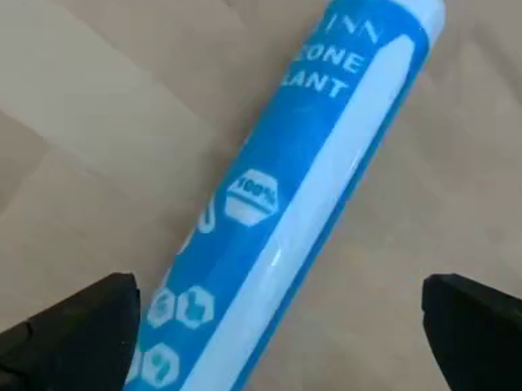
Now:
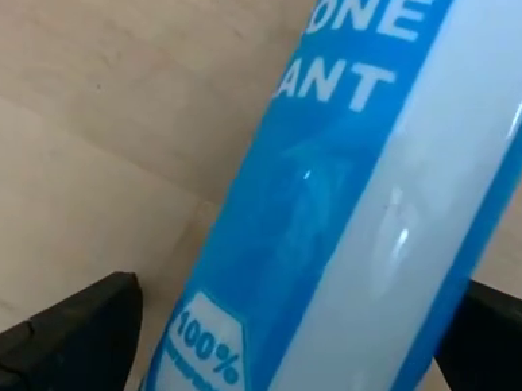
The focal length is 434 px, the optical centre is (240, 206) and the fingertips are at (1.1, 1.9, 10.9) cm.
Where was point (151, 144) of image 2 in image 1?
[197, 98]
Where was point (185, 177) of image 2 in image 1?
[213, 120]
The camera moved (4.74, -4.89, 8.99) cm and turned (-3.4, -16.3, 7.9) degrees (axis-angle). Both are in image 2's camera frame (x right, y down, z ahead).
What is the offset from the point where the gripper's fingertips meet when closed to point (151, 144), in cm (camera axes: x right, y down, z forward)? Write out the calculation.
In image 1: (197, 98)
Lens distortion: small
Corrected for the turn = (197, 98) rotated by (3.4, 16.3, -7.9) degrees = (305, 68)
Shift in x = 305 − 151 = 154 px
Pixels from centre = 305 − 240 = 65 px
Depth = (focal length × move right − pixels from centre × move ahead) / shift = (434 × 4.74 − 65 × 8.99) / 154 = (2057.16 − 584.35) / 154 = 1472.81 / 154 = 9.6 cm
Right of the camera = (x − centre x) × depth / focal length = (151 − 240) × 9.6 / 434 = -2.0 cm
Down from the camera = (y − centre y) × depth / focal length = (144 − 206) × 9.6 / 434 = -1.4 cm
From the fingertips = (right, down, depth) − fingertips = (-2.0, -1.4, 9.6) − (1.1, 1.9, 10.9) = (-3.1, -3.3, -1.3) cm
Between the fingers? no
